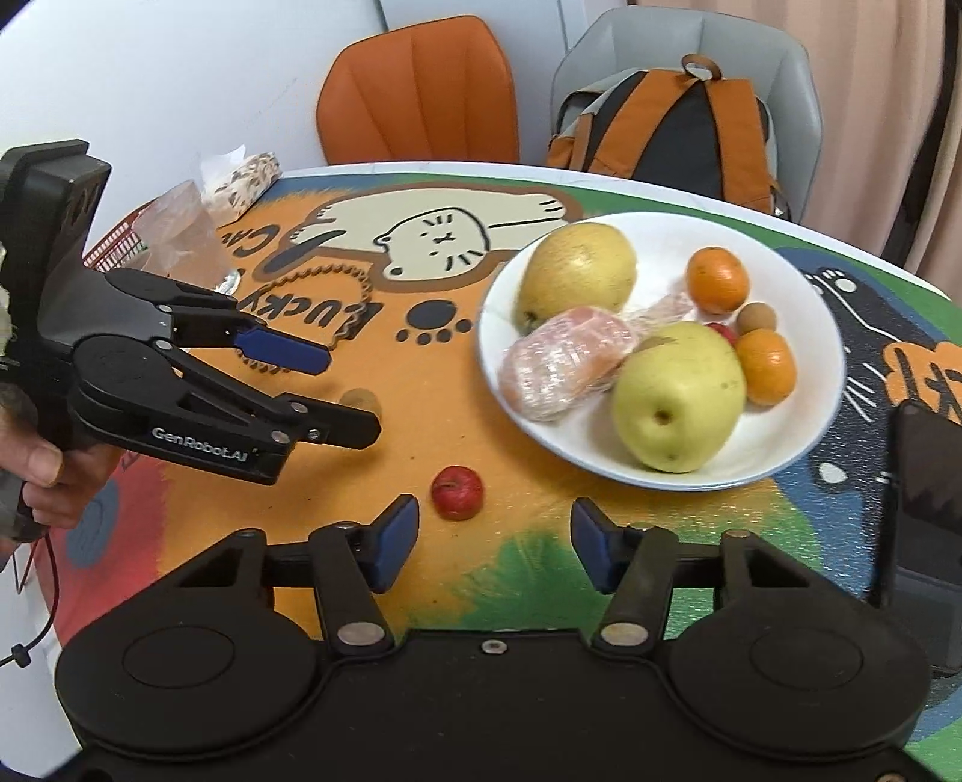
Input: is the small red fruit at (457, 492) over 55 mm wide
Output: No
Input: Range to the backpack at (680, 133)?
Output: 51.5 cm.
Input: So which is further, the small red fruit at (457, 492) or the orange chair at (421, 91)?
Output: Looks like the orange chair.
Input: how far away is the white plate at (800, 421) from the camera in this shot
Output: About 18.0 cm.
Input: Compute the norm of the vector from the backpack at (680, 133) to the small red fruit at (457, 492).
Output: Approximately 59.0 cm.
